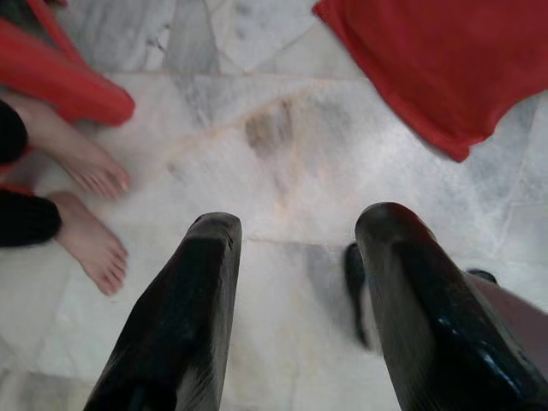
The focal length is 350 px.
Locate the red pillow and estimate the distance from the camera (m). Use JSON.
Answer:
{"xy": [432, 60], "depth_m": 0.516}

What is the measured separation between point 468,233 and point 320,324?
1.027 feet

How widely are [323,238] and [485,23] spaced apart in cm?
40.1

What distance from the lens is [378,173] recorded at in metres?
0.638

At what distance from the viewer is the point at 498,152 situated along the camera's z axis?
0.617m

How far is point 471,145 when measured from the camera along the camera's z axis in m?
0.598

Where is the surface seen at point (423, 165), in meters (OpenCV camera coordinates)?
(0.265, -0.075, 0.629)

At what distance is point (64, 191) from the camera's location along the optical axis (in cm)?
70.8

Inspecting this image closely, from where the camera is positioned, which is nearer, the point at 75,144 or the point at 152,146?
the point at 75,144

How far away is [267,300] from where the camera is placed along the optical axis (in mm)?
652

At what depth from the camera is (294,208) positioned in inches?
25.70

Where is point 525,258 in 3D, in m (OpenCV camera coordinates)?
(0.433, 0.090, 0.604)

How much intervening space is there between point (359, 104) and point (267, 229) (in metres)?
0.290

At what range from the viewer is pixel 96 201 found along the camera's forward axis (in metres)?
0.702

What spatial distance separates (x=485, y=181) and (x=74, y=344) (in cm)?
85.3

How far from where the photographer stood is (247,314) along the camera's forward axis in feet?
2.152

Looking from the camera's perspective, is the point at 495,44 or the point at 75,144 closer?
the point at 495,44

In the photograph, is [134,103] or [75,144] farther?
[134,103]
